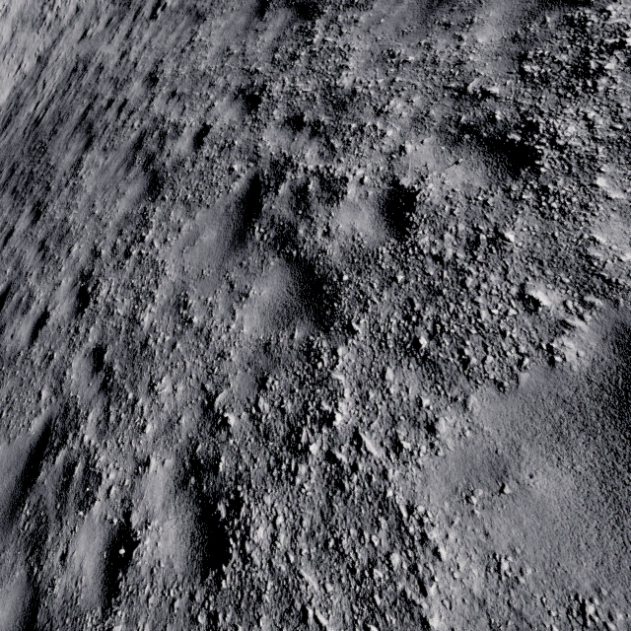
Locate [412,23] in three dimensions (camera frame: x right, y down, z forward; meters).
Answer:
(1.28, -3.86, 4.16)

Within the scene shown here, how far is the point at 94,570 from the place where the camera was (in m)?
2.87

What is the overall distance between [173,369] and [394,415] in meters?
2.44

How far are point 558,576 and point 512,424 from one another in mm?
768

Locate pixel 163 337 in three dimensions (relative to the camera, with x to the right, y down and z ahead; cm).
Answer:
(-181, 26, 375)

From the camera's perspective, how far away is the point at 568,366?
202 centimetres

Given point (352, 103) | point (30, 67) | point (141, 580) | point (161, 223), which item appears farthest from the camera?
point (30, 67)

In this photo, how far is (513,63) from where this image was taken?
10.5 feet

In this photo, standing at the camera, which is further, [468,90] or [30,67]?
[30,67]

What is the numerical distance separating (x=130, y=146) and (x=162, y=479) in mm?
6593

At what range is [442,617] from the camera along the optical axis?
1.79 meters

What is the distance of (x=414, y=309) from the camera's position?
2596 mm

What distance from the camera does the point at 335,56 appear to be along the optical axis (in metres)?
4.61

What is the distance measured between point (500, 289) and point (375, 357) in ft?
3.52

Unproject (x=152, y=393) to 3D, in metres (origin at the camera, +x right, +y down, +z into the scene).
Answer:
(-1.79, 0.86, 3.46)

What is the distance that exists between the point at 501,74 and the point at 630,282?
2.52 m

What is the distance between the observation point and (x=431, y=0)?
4195 millimetres

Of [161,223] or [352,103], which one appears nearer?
[352,103]

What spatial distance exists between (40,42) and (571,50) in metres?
20.6

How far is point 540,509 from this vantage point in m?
1.80

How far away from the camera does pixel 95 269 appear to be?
5105 mm

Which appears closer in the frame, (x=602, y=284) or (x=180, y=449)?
(x=602, y=284)

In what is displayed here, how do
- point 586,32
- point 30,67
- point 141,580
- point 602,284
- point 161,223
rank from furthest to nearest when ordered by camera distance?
point 30,67, point 161,223, point 586,32, point 141,580, point 602,284
